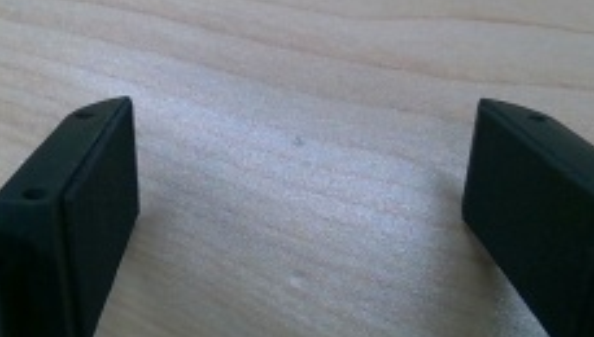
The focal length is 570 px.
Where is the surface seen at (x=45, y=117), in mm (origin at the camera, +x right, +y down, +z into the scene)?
(-56, -11, 121)

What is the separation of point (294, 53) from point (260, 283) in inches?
2.08

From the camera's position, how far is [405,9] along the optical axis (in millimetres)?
135

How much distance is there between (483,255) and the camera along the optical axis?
11.3 centimetres

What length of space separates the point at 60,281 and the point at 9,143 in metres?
0.065

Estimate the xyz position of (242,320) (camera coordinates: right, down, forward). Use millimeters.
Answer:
(-10, 28, 106)

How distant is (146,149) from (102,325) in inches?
1.44

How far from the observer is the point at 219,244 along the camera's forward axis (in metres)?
0.112

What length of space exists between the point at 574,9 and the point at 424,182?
0.199 ft

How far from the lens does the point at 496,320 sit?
0.108 m

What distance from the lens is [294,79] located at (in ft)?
0.415

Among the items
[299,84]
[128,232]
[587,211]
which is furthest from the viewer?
[299,84]

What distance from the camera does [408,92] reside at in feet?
0.414

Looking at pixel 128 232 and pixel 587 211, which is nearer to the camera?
pixel 587 211

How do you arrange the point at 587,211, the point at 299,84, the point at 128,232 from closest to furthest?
the point at 587,211
the point at 128,232
the point at 299,84

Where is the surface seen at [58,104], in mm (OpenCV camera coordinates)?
(-54, -14, 123)

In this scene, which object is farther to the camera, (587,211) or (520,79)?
(520,79)

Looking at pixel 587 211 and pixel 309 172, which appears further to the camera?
pixel 309 172

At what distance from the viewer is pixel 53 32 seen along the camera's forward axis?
5.10 inches

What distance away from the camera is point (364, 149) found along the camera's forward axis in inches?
4.75

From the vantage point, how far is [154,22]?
13.1 cm

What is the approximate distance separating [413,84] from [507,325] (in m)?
0.052
